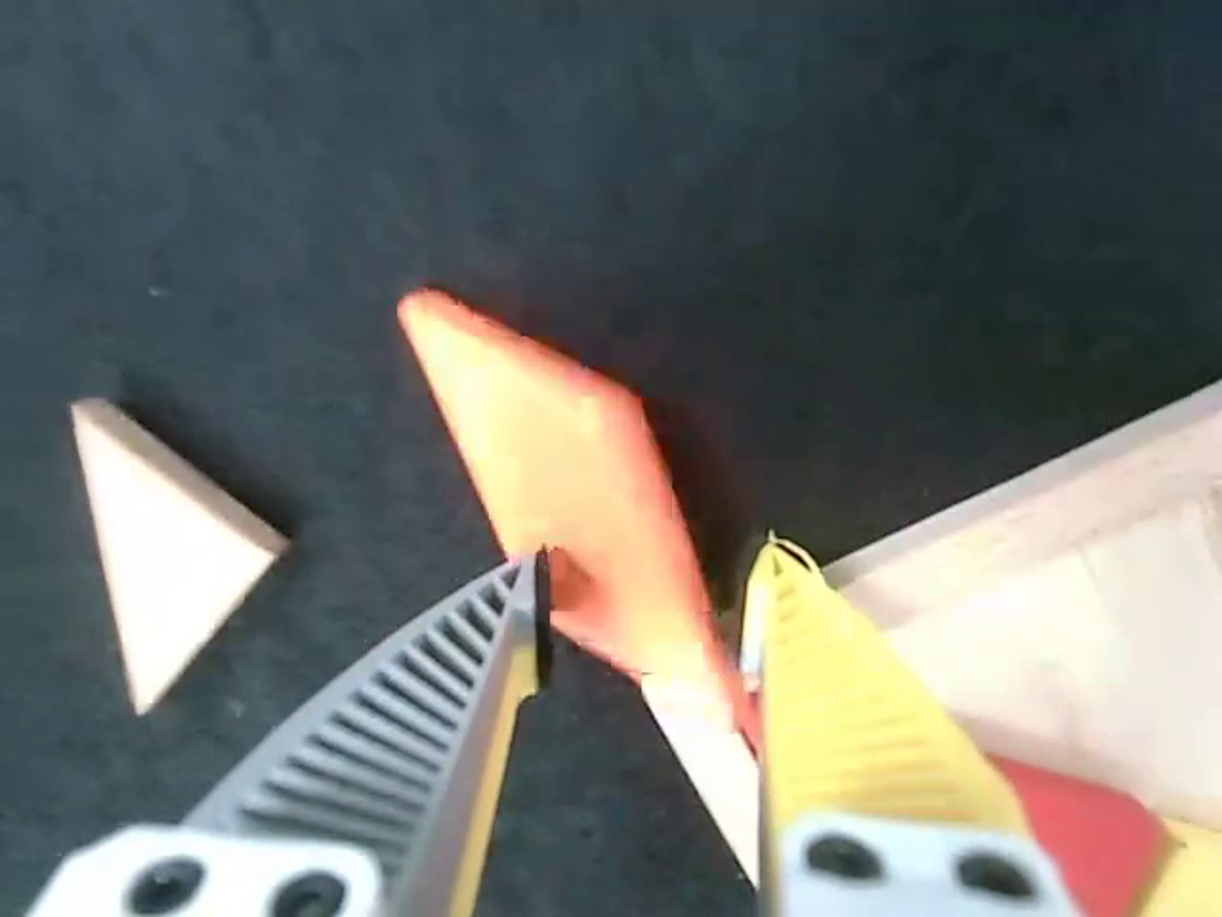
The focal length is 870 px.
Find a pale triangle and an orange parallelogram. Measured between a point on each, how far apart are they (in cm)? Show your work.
Pale triangle: at (163, 545), depth ≈ 12.0 cm
Orange parallelogram: at (564, 488), depth ≈ 11.9 cm
Offset in the image plane ≈ 5.6 cm
Depth offset = 12.0 - 11.9 = 0.1 cm
Distance = √(offset in the image plane² + depth offset²) = √(5.6² + 0.1²) = 5.6 cm
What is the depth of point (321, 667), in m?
0.13
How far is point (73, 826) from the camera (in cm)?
13.9
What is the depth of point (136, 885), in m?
0.07
